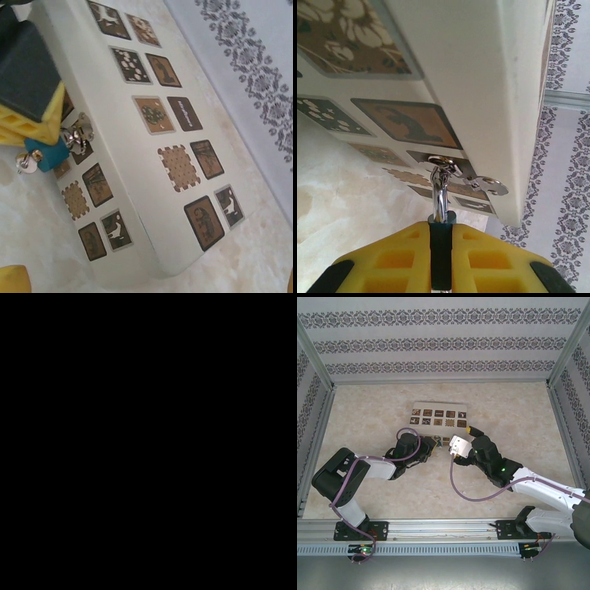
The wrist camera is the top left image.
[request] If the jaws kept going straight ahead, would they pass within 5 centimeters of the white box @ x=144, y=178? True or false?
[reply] True
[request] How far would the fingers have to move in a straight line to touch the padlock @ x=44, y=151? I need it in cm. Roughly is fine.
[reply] 12 centimeters
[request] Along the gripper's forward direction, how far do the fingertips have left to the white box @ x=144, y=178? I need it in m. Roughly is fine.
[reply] 0.12 meters
